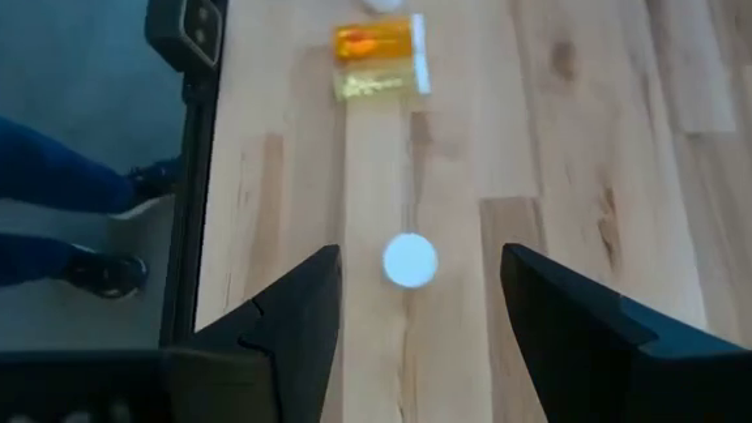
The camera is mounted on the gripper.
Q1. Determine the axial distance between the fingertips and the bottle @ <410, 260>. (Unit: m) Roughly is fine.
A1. 0.09

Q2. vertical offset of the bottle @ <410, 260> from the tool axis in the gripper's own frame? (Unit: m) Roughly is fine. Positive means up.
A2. -0.05

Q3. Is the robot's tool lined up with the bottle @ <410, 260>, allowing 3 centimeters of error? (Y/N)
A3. N

